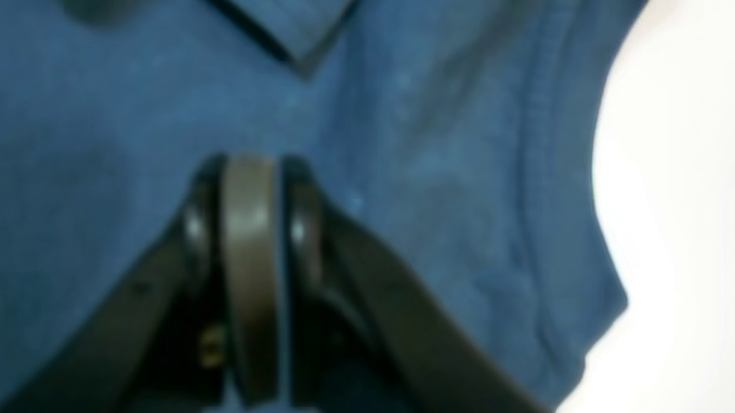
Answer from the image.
How much further away from here is the stitched hem at pixel (552, 68) than the spot at pixel (373, 350)? 11.7 centimeters
How much further away from here is the spot at pixel (515, 147) than the spot at pixel (68, 319)? 3.7 centimeters
How much further away from here is the spot at pixel (509, 101) than the spot at pixel (89, 202)? 3.4 centimeters
Along the viewing direction, how far away is the spot at pixel (5, 342)? 14.5 centimeters
Give me the range from the camera to the spot at pixel (57, 10). 15.3 centimeters
